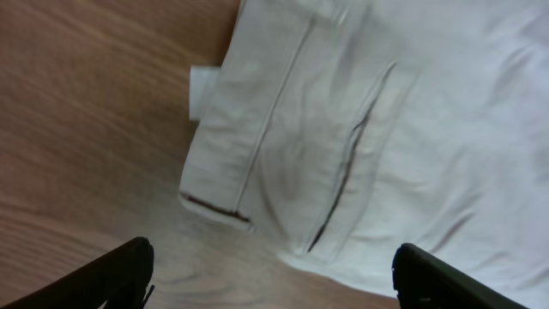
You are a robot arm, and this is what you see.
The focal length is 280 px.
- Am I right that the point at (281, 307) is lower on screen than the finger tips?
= yes
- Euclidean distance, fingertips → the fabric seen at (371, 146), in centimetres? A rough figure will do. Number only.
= 15
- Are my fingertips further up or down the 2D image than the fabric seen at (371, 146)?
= down
